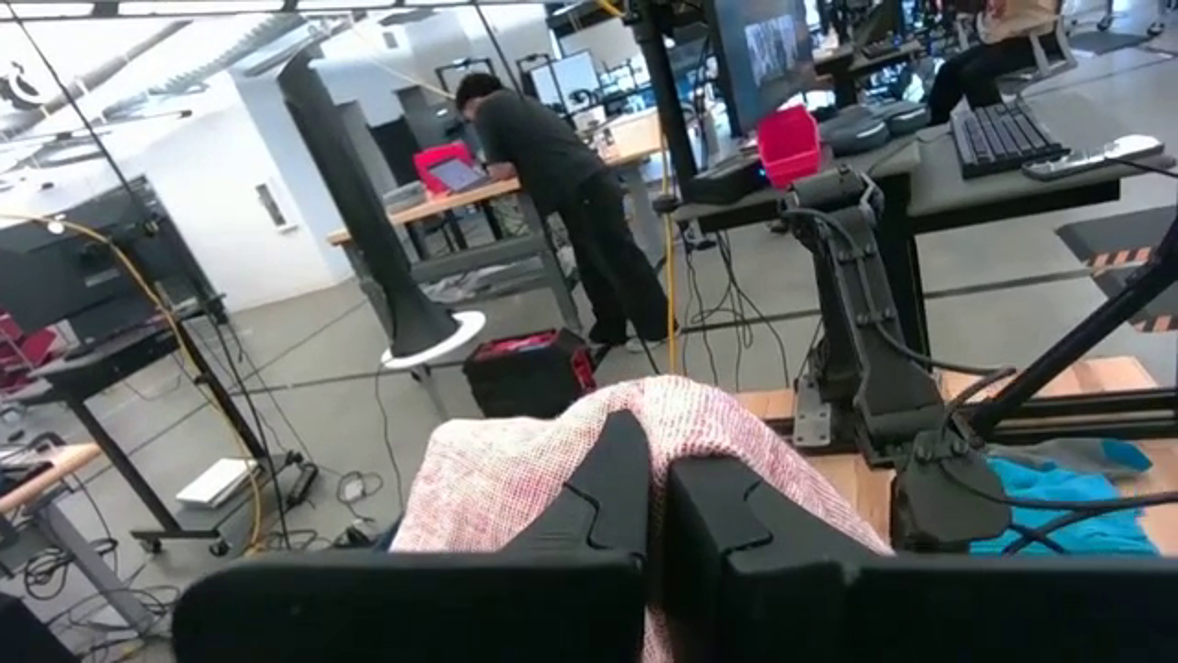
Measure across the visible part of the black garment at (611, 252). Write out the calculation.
Physical size ≈ 72.3 cm
Opposite edges: (589, 176), (633, 325)
Apparent size = √((633 - 589)² + (325 - 176)²) = 155 px
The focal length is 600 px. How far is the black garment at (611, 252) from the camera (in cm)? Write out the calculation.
Distance = focal length × physical size / apparent size = 600 × 72.3 / 155 = 279.9 cm
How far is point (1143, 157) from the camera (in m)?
0.901
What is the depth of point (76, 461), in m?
1.976
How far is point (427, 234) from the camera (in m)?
3.466
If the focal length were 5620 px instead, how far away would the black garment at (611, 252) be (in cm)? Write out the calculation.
Distance = focal length × physical size / apparent size = 5620 × 72.3 / 155 = 2621.5 cm
